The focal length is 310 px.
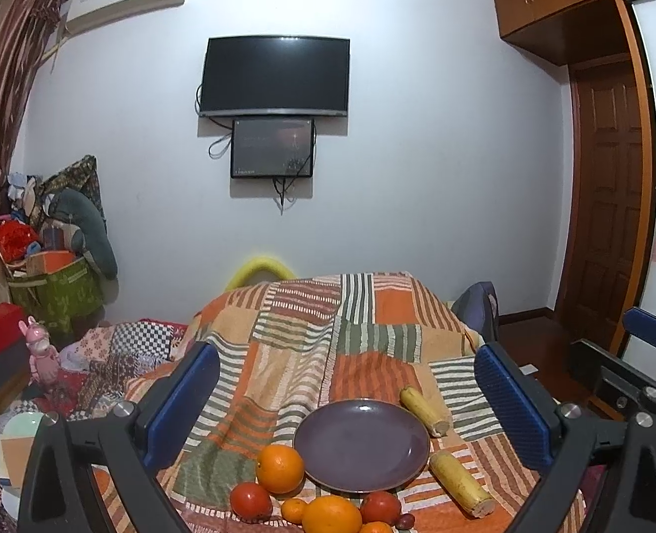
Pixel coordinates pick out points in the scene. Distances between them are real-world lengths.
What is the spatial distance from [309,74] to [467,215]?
119.6 centimetres

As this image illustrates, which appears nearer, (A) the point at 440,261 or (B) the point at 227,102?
(B) the point at 227,102

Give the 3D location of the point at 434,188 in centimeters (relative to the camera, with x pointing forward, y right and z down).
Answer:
(159.9, 59.0, -43.8)

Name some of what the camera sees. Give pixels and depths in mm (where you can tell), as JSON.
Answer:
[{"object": "empty purple plate", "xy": [362, 446], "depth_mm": 387}, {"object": "small dark fruit", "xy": [405, 522]}, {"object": "striped patchwork cloth", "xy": [347, 334], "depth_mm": 705}, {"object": "brown door", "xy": [606, 195], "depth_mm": 1361}, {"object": "wall TV", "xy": [275, 75], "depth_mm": 1255}]

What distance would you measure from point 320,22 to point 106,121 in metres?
1.288

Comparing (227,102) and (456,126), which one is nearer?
(227,102)

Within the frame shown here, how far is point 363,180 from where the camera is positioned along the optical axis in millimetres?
1533

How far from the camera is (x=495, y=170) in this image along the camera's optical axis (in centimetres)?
162.5

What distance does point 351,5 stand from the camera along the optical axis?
1.237 m

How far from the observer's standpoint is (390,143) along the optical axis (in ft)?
4.917

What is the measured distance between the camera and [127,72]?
115.9cm

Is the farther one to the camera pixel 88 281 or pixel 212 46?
pixel 88 281

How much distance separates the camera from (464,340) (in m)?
0.720

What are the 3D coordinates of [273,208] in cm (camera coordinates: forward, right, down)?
(150.4, -27.7, -29.0)

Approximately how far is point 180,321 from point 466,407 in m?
1.565

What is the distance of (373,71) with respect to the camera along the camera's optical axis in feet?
4.512

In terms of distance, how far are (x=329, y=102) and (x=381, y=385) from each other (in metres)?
1.296

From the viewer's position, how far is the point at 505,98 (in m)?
1.505
